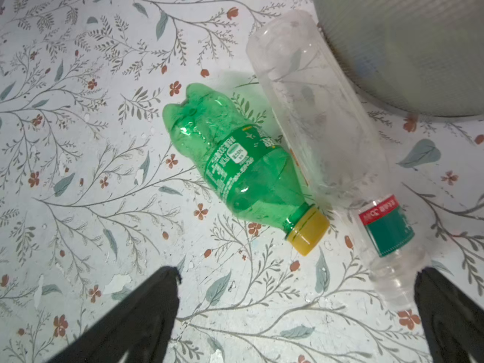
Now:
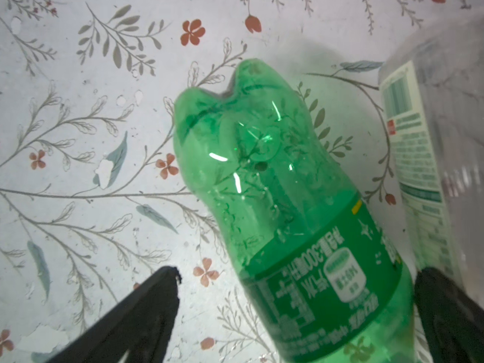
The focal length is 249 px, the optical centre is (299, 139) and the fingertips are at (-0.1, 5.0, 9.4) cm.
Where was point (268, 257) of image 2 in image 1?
[207, 159]
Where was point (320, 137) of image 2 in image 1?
[249, 116]
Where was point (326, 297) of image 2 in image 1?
[229, 163]
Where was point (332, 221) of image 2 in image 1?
[230, 134]
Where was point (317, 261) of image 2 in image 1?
[223, 151]
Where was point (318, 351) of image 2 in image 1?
[232, 188]
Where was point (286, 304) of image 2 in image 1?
[216, 174]
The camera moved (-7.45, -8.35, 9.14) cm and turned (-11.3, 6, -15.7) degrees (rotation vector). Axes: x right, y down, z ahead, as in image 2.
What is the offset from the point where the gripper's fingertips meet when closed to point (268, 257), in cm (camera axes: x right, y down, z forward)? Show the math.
Same point in image 1: (207, 159)
Lens distortion: small
With the camera's turn undone = (207, 159) rotated by (11.3, -6, 15.7) degrees = (180, 79)
Shift in y = 79 - 257 = -178 px
Pixels from centre = 79 - 139 = -60 px
Depth = (focal length × move down - pixels from centre × move ahead) / shift = (249 × (-8.35) - (-60) × 9.14) / (-178) = (-2079.15 - (-548.4)) / (-178) = -1530.75 / (-178) = 8.6 cm
Right of the camera ≈ -1.1 cm
Down from the camera ≈ 3.8 cm
From the fingertips = (right, down, depth) - fingertips = (-1.1, 3.8, 8.6) - (-0.1, 5.0, 9.4) = (-1.0, -1.2, -0.8) cm
Would closing now pinch that exact spot? maybe
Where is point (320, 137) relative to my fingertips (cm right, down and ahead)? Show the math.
Same point in image 1: (249, 116)
Lens distortion: small
With the camera's turn undone = (249, 116) rotated by (11.3, -6, 15.7) degrees = (234, 47)
Shift in y = 47 - 137 = -90 px
Pixels from centre = 47 - 139 = -92 px
Depth = (focal length × move down - pixels from centre × move ahead) / shift = (249 × (-8.35) - (-92) × 9.14) / (-90) = (-2079.15 - (-840.88)) / (-90) = -1238.27 / (-90) = 13.8 cm
Right of the camera = (x - centre x) × depth / focal length = (320 - 299) × 13.8 / 249 = 1.2 cm
Down from the camera = (y - centre y) × depth / focal length = (137 - 139) × 13.8 / 249 = -0.1 cm
From the fingertips = (right, down, depth) - fingertips = (1.2, -0.1, 13.8) - (-0.1, 5.0, 9.4) = (1.3, -5.1, 4.4) cm
Would closing now pinch that exact spot? no
